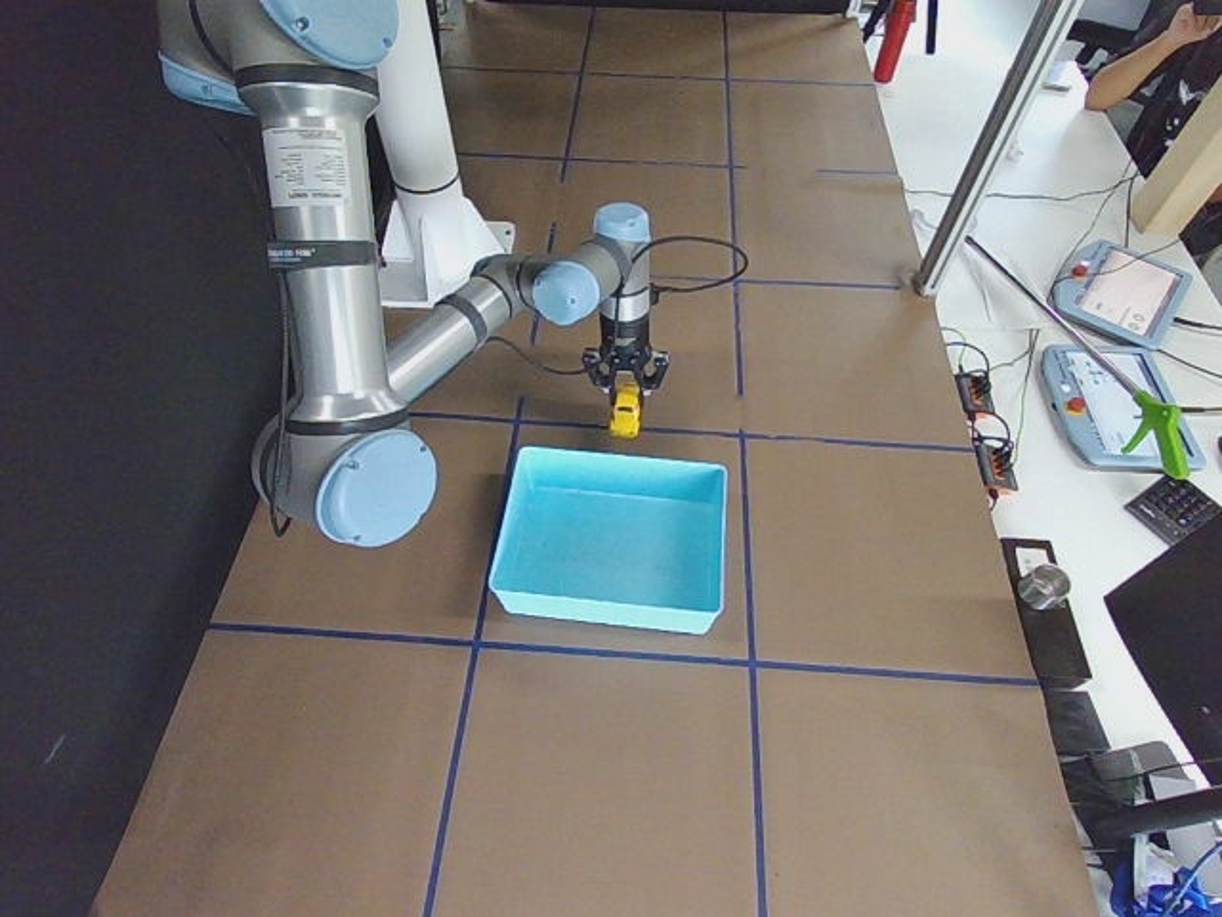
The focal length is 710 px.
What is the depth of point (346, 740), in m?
0.950
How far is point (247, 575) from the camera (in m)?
1.086
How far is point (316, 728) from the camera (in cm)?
95.7
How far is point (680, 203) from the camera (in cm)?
161.9
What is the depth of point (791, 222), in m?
1.578
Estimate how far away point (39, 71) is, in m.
0.749
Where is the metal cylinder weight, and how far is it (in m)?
(1047, 585), 1.095 m
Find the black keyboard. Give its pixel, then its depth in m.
(1167, 507), 1.262 m
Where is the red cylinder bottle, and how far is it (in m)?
(898, 29), 2.012 m
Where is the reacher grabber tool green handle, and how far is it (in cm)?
(1165, 413), 123.1 cm
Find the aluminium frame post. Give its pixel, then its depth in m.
(1045, 33), 1.021 m
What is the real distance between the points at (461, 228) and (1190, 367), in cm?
152.3
